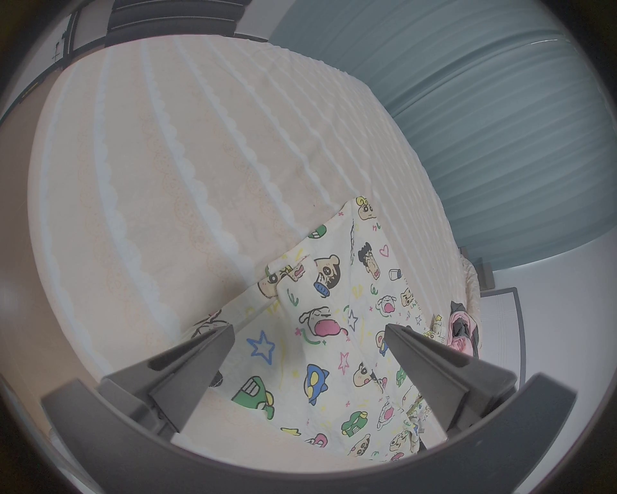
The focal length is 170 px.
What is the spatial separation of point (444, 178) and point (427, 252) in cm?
107.4

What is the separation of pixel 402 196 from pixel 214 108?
19.63 inches

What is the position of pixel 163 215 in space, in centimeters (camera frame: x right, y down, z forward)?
(-12.1, -2.6, 11.3)

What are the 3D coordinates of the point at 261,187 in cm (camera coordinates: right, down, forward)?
(-5.2, -6.7, 17.9)

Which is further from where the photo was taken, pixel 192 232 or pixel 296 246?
pixel 296 246

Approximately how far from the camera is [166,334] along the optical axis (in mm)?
93

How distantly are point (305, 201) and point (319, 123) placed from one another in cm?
21.1

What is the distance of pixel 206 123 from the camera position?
15.4cm

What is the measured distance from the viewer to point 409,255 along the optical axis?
1.213 feet

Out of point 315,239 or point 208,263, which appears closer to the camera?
point 208,263

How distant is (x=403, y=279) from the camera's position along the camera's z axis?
12.27 inches

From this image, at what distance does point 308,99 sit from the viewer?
0.986 ft

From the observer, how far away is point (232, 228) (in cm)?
15.0

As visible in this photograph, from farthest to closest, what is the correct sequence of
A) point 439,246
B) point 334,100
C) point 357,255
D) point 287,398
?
point 439,246, point 334,100, point 357,255, point 287,398

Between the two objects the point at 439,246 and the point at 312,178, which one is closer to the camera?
the point at 312,178

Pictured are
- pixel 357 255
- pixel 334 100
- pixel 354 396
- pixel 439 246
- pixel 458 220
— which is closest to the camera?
pixel 354 396

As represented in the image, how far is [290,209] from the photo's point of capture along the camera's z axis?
0.638ft

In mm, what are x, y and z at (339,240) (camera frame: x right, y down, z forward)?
(42, -8, 214)

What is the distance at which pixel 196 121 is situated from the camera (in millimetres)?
147

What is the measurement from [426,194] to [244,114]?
82.8cm

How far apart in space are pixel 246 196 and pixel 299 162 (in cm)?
10.5

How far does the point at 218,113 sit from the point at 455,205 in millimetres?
1653

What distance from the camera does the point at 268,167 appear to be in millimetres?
191
